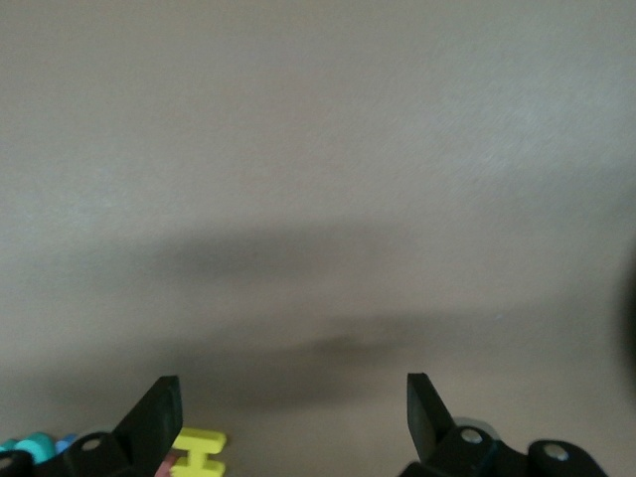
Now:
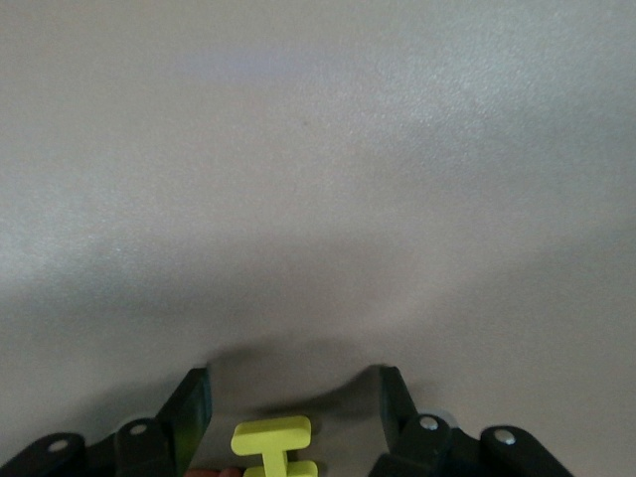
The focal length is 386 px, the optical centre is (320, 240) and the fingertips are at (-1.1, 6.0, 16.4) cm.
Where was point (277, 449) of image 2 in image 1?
[200, 449]
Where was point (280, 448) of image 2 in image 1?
[202, 449]
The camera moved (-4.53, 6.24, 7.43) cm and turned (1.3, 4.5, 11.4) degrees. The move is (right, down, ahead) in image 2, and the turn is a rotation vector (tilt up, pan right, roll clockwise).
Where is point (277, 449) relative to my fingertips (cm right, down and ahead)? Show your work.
Match in image 1: (200, 449)
Lens distortion: small
Without the rotation = (200, 449) rotated by (-1.3, -4.5, -11.4) degrees = (211, 489)
Shift in x = 211 − 277 = -66 px
Pixels from centre = 211 − 320 = -109 px
Depth = (focal length × move right − pixels from centre × move ahead) ÷ shift = (386 × (-4.53) − (-109) × 7.43) ÷ (-66) = (-1748.58 − (-809.87)) ÷ (-66) = -938.71 ÷ (-66) = 14.2 cm
Right of the camera = (x − centre x) × depth ÷ focal length = (277 − 320) × 14.2 ÷ 386 = -1.6 cm
Down from the camera = (y − centre y) × depth ÷ focal length = (449 − 240) × 14.2 ÷ 386 = 7.7 cm
Offset = (right, down, depth) − fingertips = (-1.6, 7.7, 14.2) − (-1.1, 6.0, 16.4) = (-0.5, 1.7, -2.2) cm
Between the fingers? maybe
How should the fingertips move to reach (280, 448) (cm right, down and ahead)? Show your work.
Match in image 1: (202, 449)
Lens distortion: small
Without the rotation = (202, 449) rotated by (-1.3, -4.5, -11.4) degrees = (213, 489)
Shift in x = 213 − 280 = -67 px
Pixels from centre = 213 − 320 = -107 px
Depth = (focal length × move right − pixels from centre × move ahead) ÷ shift = (386 × (-4.53) − (-107) × 7.43) ÷ (-67) = (-1748.58 − (-795.01)) ÷ (-67) = -953.57 ÷ (-67) = 14.2 cm
Right of the camera = (x − centre x) × depth ÷ focal length = (280 − 320) × 14.2 ÷ 386 = -1.5 cm
Down from the camera = (y − centre y) × depth ÷ focal length = (448 − 240) × 14.2 ÷ 386 = 7.7 cm
Offset = (right, down, depth) − fingertips = (-1.5, 7.7, 14.2) − (-1.1, 6.0, 16.4) = (-0.4, 1.7, -2.2) cm
Between the fingers? maybe
